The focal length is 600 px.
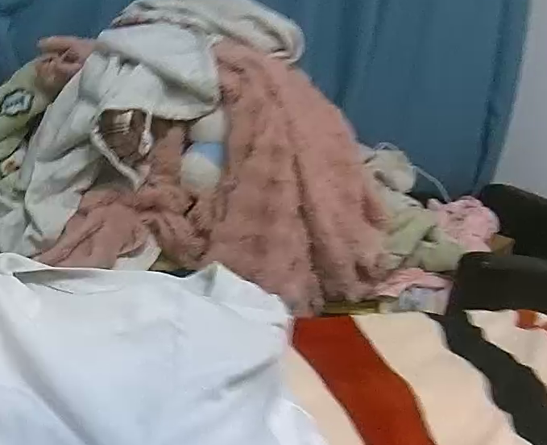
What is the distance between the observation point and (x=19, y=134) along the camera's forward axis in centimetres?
118.1

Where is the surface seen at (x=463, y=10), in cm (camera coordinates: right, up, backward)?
(67.7, 73.5, -192.9)

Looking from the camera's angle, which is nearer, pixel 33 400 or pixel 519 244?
pixel 33 400

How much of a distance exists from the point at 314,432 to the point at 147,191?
0.781 m

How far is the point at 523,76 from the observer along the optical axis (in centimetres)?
207.4

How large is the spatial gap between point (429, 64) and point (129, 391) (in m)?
1.790

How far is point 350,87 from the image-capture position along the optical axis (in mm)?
1795

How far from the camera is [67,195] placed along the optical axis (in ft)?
3.549

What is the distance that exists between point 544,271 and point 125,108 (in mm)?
964

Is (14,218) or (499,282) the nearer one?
(14,218)

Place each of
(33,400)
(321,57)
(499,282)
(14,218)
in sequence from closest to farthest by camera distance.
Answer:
(33,400) → (14,218) → (499,282) → (321,57)

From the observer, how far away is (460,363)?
2.011 ft

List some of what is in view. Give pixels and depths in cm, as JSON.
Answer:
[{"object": "white shirt", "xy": [6, 384], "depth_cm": 34.3}, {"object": "bed", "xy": [538, 399], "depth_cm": 58.5}]

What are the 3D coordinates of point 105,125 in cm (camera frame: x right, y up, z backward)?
(-29.4, 17.9, -104.4)

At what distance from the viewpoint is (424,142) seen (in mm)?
1997

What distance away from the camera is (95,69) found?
1096 mm

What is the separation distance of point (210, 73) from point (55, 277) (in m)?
0.711

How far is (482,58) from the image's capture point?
2.023 metres
